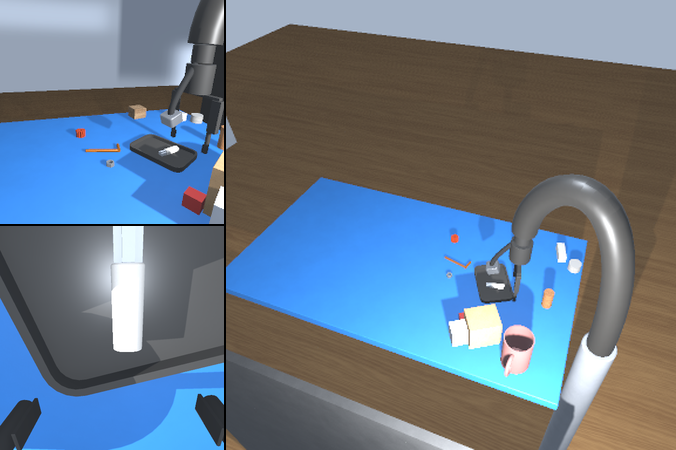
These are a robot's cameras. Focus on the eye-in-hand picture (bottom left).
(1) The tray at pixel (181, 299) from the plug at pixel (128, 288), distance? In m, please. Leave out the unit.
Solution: 0.031
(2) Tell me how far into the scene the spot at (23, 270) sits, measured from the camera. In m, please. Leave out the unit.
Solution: 0.076
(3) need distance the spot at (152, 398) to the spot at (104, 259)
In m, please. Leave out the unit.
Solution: 0.087
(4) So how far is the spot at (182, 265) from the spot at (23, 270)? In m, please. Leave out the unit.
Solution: 0.074
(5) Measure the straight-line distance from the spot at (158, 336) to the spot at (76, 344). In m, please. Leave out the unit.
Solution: 0.045
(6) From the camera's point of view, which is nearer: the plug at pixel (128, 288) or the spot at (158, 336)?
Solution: plug at pixel (128, 288)
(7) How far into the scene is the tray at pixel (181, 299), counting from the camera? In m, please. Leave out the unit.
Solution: 0.078
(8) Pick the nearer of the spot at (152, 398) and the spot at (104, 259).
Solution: spot at (104, 259)
